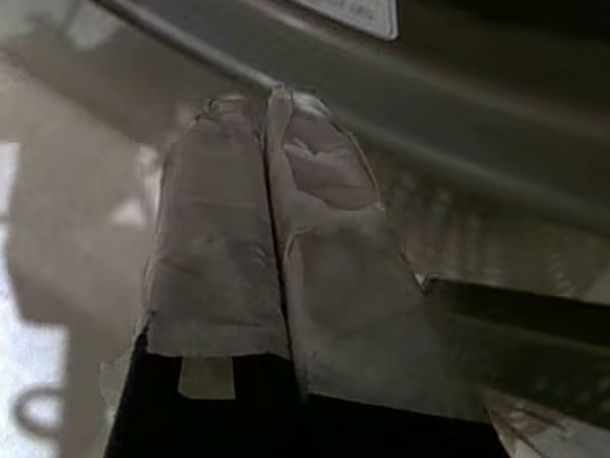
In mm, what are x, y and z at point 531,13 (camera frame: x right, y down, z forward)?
(66, -65, 273)

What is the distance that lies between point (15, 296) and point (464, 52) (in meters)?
0.40

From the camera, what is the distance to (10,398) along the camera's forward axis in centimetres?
59.7

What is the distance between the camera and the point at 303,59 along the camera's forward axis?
1.090 ft

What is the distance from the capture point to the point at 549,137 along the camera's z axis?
1.002 feet

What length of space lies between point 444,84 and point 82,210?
361 millimetres

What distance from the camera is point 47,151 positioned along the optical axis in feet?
1.97

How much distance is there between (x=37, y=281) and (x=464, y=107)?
38.0cm

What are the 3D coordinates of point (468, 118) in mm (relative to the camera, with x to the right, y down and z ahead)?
(55, -39, 319)

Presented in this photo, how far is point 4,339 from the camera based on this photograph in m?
0.59

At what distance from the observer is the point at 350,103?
0.34m

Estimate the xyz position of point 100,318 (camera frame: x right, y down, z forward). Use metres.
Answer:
(-0.146, 0.062, 0.618)

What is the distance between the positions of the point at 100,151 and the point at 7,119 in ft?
0.22

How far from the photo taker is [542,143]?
0.31 meters

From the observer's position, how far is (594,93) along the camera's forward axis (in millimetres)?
285

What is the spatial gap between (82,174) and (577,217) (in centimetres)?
39.0

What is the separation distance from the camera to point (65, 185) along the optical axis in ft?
1.99
